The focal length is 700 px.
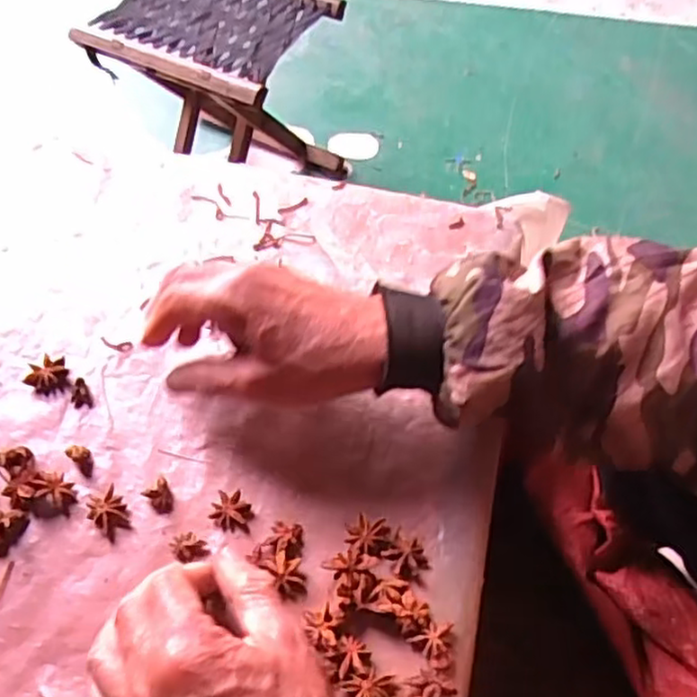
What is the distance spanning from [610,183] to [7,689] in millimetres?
1308

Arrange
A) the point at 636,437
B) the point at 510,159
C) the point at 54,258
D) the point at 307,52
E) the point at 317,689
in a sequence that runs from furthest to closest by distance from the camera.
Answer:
the point at 307,52, the point at 510,159, the point at 54,258, the point at 636,437, the point at 317,689

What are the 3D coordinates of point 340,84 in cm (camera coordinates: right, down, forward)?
(-2.4, -54.5, 152.4)

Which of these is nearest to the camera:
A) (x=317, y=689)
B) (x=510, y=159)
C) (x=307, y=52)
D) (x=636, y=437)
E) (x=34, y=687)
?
(x=317, y=689)

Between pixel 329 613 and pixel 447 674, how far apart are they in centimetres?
6.8

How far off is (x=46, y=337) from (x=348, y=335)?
0.753 feet

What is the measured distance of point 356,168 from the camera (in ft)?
4.515

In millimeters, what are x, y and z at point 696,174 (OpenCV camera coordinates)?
(638, -316, 1384)

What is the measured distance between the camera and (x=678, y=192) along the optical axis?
4.514 feet

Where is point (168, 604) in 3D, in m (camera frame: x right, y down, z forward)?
(-0.081, 0.116, 0.301)

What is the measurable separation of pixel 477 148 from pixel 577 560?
1016 mm

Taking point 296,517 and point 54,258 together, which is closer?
point 296,517

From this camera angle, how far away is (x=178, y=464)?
41.9 centimetres

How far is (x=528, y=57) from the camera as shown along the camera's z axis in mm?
1519

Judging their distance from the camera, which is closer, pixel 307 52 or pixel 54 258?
pixel 54 258

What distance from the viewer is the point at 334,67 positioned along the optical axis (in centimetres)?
156.4

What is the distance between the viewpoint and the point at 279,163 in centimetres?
138.0

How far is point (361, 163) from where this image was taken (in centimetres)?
137.7

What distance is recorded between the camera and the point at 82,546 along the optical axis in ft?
1.272

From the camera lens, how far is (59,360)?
45.2 centimetres

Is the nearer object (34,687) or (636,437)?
(34,687)

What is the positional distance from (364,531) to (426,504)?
0.043 metres

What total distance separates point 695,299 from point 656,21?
150.7 cm
